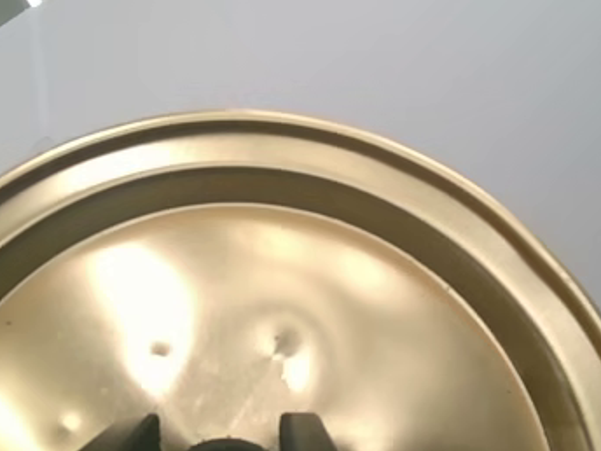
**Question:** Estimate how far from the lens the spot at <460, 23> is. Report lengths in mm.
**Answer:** 433 millimetres

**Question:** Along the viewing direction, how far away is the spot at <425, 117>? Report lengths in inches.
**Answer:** 16.6 inches

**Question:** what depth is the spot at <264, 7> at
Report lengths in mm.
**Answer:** 417 millimetres

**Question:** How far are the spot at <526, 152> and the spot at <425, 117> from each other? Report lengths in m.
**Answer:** 0.068 metres

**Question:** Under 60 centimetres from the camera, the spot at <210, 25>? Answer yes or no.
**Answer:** yes

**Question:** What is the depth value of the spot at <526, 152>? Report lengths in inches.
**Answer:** 16.8 inches

